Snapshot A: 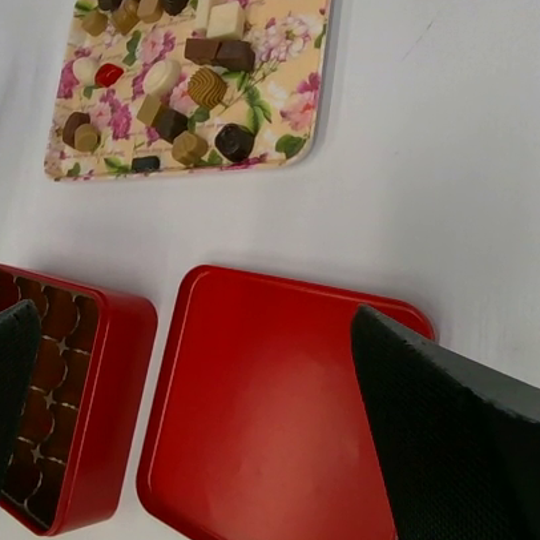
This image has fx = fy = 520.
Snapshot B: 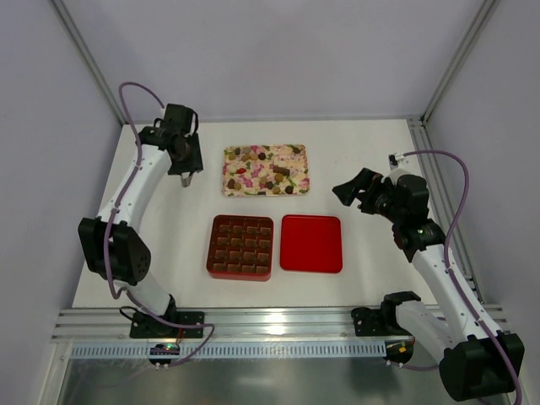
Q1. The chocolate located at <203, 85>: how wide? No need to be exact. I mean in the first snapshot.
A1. 3 cm

